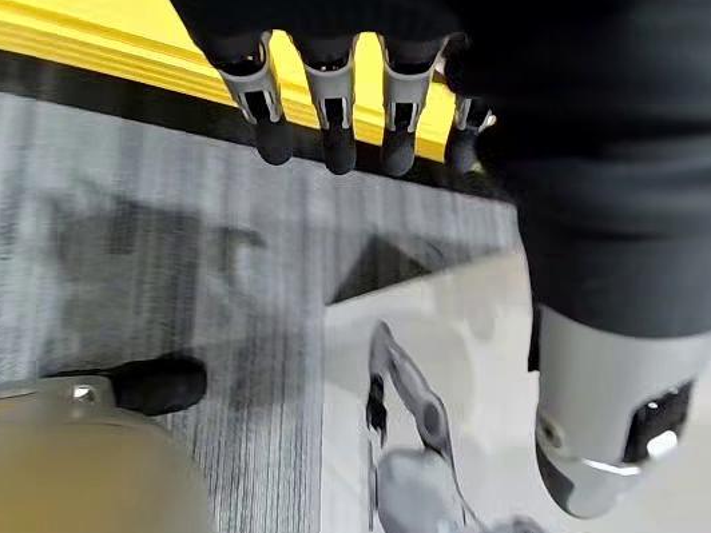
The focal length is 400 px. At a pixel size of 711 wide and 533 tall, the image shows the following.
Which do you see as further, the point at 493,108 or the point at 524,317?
the point at 524,317

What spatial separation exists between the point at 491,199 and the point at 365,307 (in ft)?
1.428

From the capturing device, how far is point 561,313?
6.8cm

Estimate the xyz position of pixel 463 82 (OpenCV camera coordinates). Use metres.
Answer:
(0.017, -0.029, 0.061)

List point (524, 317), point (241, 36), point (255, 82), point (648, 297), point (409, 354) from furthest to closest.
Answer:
point (409, 354) → point (524, 317) → point (255, 82) → point (241, 36) → point (648, 297)

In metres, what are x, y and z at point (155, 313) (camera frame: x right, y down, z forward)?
(-0.250, 0.059, 0.533)

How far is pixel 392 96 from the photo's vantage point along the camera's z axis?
13.6cm

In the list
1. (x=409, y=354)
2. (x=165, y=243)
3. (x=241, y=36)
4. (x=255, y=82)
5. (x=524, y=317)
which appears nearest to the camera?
(x=241, y=36)

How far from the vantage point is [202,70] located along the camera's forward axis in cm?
41.8

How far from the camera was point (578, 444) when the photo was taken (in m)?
0.078

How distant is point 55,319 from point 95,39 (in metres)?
0.310

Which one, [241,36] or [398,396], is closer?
[241,36]

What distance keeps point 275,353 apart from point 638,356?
1.807ft

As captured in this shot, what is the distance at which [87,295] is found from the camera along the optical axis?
51.2cm

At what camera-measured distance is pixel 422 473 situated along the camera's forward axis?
369 mm

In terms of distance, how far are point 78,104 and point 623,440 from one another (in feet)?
2.208

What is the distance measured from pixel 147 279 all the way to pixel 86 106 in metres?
0.242

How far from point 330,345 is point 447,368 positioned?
10.22 inches

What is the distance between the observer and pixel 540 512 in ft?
0.844

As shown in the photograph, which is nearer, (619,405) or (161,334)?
(619,405)

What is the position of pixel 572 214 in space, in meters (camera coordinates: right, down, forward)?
(0.032, -0.008, 0.056)

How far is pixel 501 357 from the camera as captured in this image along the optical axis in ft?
0.983

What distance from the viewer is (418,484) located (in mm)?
373
